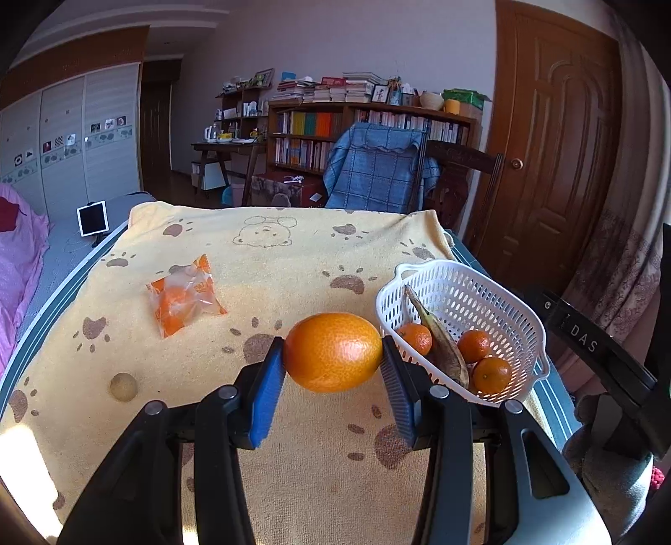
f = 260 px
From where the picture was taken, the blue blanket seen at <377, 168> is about 129.4 centimetres away.
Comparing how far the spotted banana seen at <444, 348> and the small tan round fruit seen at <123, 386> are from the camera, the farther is the spotted banana.
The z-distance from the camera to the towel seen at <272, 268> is 35.6 centimetres.
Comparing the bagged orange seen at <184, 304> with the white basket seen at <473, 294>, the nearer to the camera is the bagged orange.
